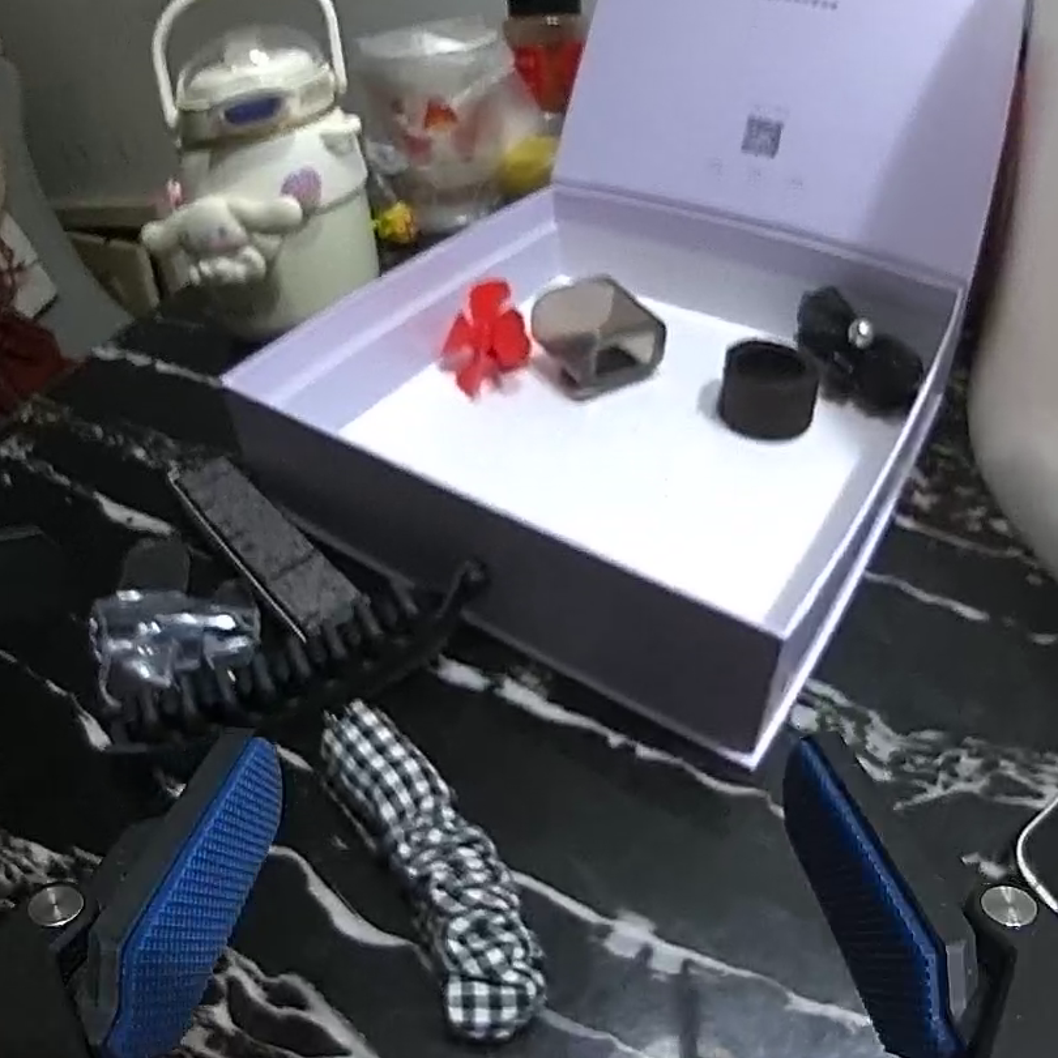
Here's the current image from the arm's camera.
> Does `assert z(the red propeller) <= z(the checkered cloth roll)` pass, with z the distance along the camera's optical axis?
no
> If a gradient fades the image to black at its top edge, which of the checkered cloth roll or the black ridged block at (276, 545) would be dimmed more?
the black ridged block
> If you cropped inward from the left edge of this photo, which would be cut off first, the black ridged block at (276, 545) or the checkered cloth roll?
the black ridged block
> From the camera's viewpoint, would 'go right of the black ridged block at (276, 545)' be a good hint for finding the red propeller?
yes
